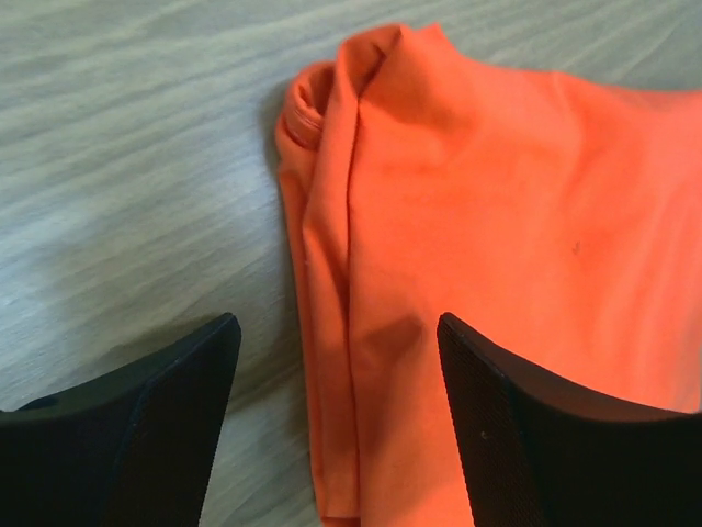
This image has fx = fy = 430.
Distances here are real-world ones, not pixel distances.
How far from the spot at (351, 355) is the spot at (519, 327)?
about 0.080m

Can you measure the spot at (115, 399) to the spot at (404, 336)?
about 0.098m

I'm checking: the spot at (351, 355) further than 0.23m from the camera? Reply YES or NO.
NO

